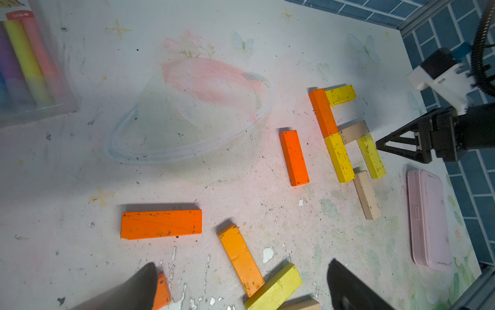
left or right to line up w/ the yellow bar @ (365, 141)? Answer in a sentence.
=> The yellow bar @ (365, 141) is positioned to the gripper's right.
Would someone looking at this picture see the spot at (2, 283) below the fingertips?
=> Yes.
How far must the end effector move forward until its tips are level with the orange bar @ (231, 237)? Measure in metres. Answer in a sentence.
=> Along the tool axis, the orange bar @ (231, 237) sits beyond the tool tip by 0.106 metres.
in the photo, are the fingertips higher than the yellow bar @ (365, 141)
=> No.
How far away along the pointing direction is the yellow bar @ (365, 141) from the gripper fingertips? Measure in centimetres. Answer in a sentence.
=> Looking down the gripper's axis, the fingertips are behind the yellow bar @ (365, 141) by 28.6 centimetres.
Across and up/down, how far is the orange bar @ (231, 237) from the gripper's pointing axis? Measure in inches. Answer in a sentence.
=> To center the orange bar @ (231, 237) on the tool axis, the gripper moves 0.6 inches to the left and 3.9 inches down.
